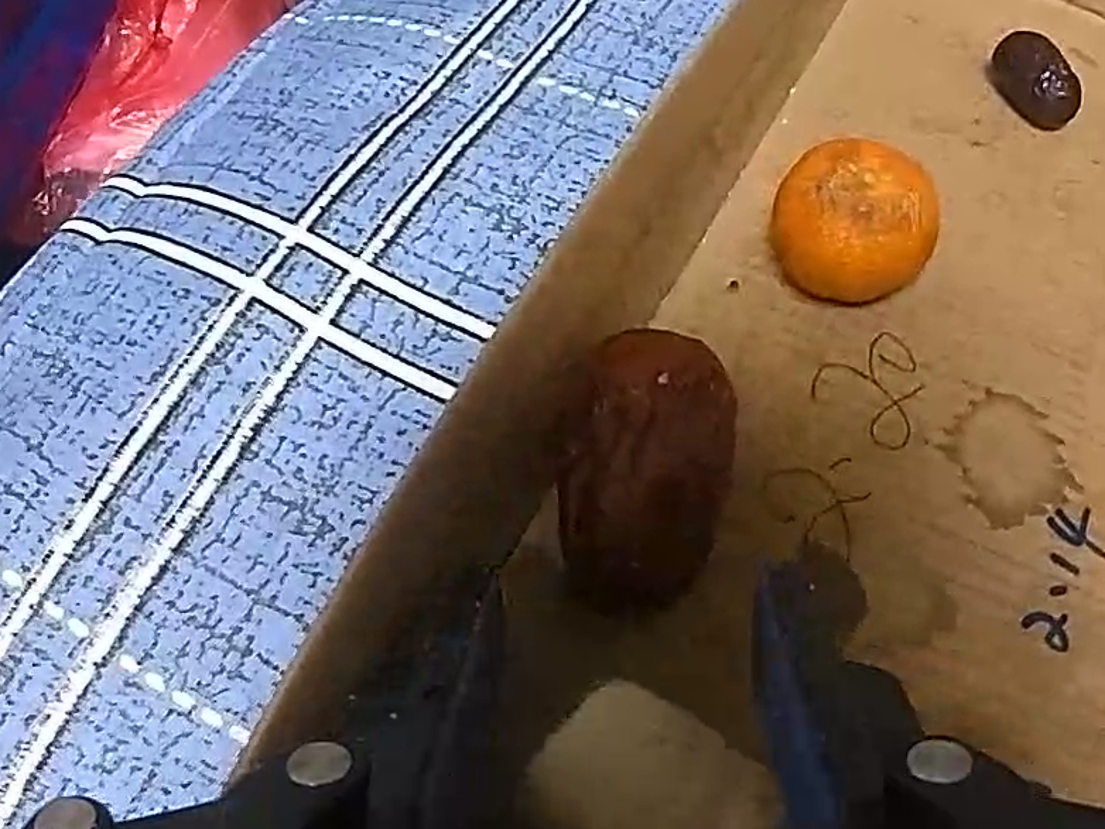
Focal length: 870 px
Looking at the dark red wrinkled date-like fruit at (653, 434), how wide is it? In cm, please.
2.5

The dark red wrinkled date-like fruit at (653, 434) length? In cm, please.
4.4

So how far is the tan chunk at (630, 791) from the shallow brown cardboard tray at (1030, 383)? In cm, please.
10.6

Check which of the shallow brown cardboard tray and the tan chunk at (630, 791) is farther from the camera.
shallow brown cardboard tray

